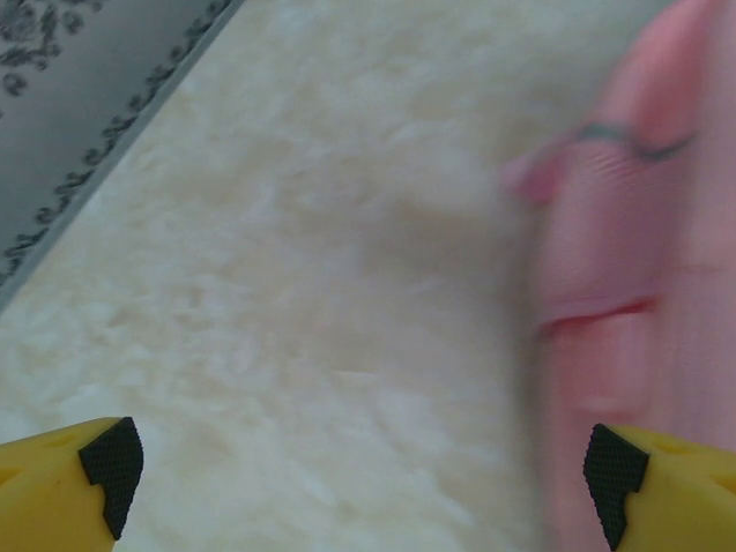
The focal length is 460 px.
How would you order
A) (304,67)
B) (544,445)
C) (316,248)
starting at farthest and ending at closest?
(304,67)
(316,248)
(544,445)

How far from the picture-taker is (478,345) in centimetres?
24.4

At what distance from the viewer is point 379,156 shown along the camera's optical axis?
29.4 cm

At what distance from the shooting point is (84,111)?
0.335 meters

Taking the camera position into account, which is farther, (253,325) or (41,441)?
(253,325)

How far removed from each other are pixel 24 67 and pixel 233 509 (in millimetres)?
305

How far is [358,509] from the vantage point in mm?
221

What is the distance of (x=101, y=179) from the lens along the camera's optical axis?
1.015ft

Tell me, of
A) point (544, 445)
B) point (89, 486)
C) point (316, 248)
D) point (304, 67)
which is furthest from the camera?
point (304, 67)

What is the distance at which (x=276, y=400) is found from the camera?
24.4 centimetres

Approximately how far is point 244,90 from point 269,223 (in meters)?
0.112

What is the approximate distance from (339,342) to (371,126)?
0.481 feet

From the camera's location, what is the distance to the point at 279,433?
23.7cm

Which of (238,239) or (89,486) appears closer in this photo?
(89,486)

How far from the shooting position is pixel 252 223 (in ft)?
0.934

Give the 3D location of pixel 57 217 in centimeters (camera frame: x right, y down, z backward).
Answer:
(-23.9, -4.5, -34.2)

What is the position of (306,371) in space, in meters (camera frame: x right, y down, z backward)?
(-0.034, 0.052, -0.248)

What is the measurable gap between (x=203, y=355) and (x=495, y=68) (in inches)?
10.45

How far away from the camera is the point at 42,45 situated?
294 mm

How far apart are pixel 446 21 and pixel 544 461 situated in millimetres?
299

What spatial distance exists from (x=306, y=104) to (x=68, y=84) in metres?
0.172

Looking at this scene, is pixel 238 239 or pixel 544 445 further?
pixel 238 239

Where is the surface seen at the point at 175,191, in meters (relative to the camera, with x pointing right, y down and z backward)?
(-0.128, -0.056, -0.299)
